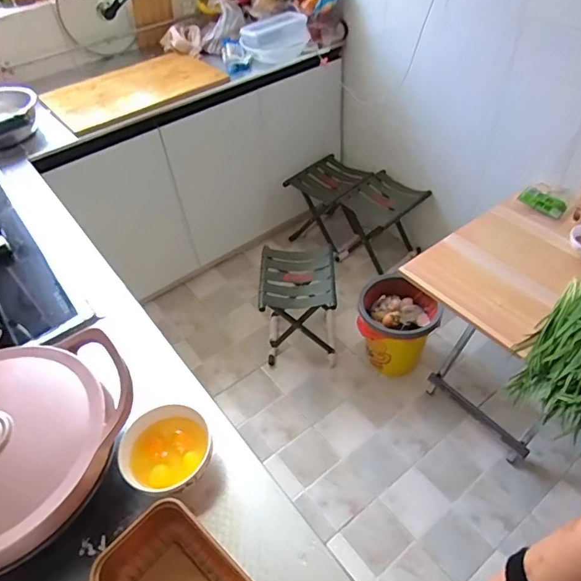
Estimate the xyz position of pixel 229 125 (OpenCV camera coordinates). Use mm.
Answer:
(-245, -663, 1886)

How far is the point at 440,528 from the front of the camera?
1.398m

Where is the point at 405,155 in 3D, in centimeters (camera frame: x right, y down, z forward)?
(55.6, -64.8, 223.8)

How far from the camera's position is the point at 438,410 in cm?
173.6

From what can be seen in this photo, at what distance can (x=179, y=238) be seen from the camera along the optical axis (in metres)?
2.095

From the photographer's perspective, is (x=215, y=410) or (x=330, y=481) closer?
(x=215, y=410)

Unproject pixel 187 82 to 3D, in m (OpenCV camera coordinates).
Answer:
(-0.378, -0.761, 1.731)

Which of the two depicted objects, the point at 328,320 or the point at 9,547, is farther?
the point at 328,320

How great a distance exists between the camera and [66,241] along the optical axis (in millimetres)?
1120

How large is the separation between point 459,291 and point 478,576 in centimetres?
80.3

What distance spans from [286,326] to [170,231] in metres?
0.662

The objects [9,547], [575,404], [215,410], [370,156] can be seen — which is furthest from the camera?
[370,156]

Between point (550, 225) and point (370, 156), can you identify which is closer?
point (550, 225)

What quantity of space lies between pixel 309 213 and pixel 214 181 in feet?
1.769

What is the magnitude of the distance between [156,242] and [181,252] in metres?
0.129

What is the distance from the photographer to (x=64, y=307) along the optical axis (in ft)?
3.171

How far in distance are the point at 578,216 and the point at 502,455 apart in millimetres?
812

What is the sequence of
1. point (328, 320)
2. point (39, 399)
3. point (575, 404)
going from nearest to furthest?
point (39, 399)
point (575, 404)
point (328, 320)

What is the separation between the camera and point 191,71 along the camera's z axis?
5.679ft

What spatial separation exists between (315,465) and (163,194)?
4.037 feet

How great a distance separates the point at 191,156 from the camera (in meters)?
1.888

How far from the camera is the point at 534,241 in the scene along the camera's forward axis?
54.19 inches

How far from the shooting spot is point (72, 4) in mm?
1803
